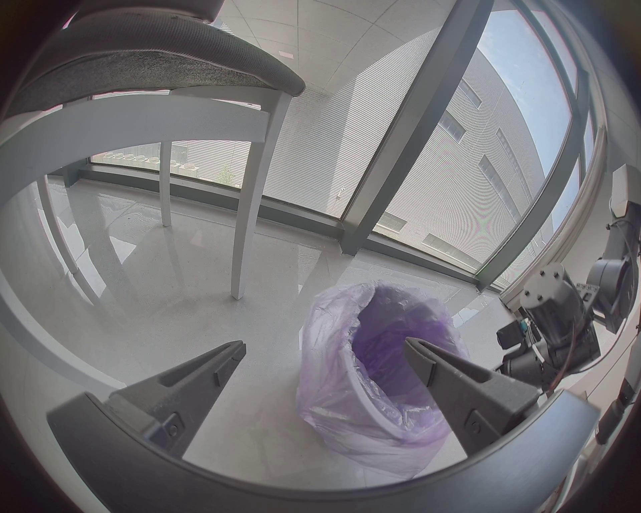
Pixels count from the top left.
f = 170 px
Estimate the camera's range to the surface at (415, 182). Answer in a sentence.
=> Looking through the camera, the surface at (415, 182) is about 0.699 metres away.
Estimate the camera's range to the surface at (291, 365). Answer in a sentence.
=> Looking through the camera, the surface at (291, 365) is about 0.325 metres away.
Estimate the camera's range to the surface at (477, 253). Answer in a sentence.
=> Looking through the camera, the surface at (477, 253) is about 1.083 metres away.
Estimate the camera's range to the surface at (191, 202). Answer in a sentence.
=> Looking through the camera, the surface at (191, 202) is about 0.562 metres away.
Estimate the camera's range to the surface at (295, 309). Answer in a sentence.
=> Looking through the camera, the surface at (295, 309) is about 0.439 metres away.
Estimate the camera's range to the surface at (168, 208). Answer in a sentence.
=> Looking through the camera, the surface at (168, 208) is about 0.406 metres away.
